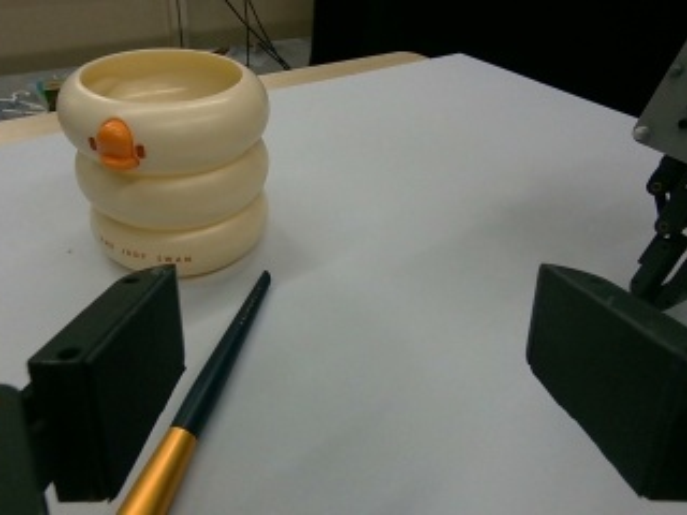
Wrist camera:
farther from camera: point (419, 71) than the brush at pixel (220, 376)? yes
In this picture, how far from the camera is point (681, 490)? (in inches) 2.8 inches
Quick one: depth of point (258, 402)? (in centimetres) 20.3 centimetres
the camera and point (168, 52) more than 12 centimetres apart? yes
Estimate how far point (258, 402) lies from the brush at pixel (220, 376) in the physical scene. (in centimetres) 2.1 centimetres
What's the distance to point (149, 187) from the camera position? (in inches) 8.1 inches
